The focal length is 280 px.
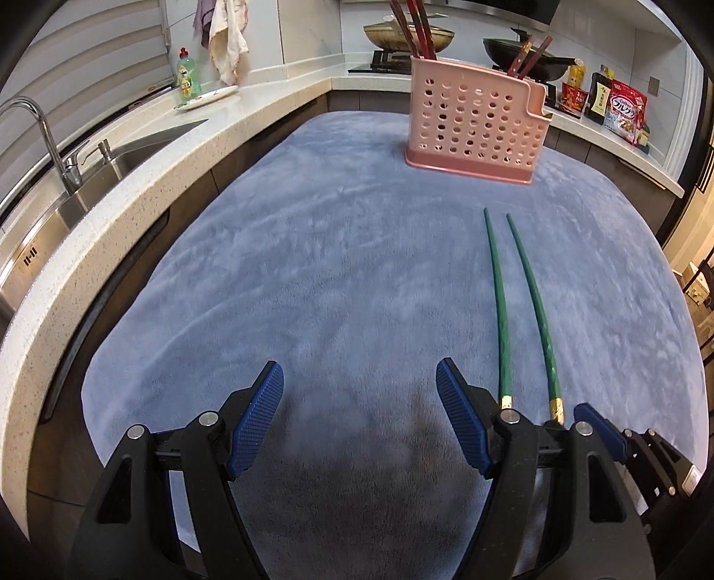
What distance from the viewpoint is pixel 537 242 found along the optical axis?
0.237m

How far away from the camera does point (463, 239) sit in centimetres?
23.6

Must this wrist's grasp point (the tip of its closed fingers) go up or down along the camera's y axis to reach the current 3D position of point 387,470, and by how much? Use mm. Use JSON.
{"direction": "down", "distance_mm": 65}

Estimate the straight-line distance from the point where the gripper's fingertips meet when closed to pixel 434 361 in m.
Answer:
0.063

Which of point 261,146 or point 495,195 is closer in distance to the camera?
point 495,195

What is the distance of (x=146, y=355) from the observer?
6.43 inches

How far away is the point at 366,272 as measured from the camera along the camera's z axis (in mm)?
212

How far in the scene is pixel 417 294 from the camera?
20.0cm

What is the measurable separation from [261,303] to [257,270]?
35mm

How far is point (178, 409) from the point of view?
14.3 centimetres

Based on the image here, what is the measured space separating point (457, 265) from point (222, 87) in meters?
0.932

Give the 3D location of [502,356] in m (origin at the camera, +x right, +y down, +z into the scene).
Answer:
(0.098, 0.045, 0.164)

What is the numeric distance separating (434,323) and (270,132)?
1.488 feet

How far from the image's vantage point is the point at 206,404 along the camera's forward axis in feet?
0.483

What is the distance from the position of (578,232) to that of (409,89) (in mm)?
582

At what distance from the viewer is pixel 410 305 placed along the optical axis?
194 millimetres

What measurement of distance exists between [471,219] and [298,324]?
196 millimetres

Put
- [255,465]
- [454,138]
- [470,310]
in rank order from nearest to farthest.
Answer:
[255,465] < [470,310] < [454,138]

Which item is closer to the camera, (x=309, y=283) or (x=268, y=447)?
(x=268, y=447)

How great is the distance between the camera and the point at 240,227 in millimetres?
251

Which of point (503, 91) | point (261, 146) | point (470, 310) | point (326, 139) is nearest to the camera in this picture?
point (470, 310)

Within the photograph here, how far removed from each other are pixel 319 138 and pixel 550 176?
38.4 centimetres

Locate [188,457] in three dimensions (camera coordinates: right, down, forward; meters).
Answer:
(-0.046, 0.046, 0.054)

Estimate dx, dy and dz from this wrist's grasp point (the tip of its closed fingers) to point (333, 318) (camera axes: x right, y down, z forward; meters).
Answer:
(-0.017, -0.015, 0.057)

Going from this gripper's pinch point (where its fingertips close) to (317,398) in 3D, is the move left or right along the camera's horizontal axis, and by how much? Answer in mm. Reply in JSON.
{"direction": "left", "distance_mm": 24}

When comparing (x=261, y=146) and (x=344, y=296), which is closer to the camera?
(x=344, y=296)

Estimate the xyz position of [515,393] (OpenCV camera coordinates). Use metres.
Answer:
(0.104, 0.068, 0.150)
